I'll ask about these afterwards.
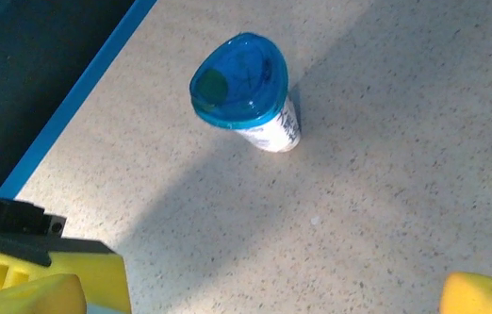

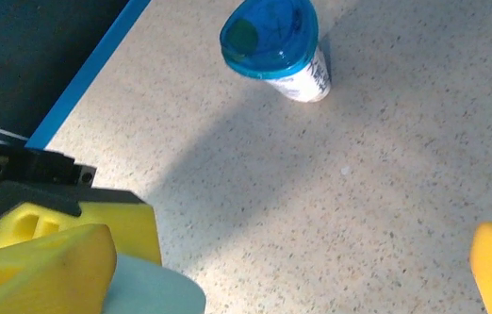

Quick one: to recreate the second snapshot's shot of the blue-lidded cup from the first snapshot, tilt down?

yes

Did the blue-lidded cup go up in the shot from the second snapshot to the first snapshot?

no

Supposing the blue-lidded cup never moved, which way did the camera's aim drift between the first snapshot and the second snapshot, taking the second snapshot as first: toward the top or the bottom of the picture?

the top

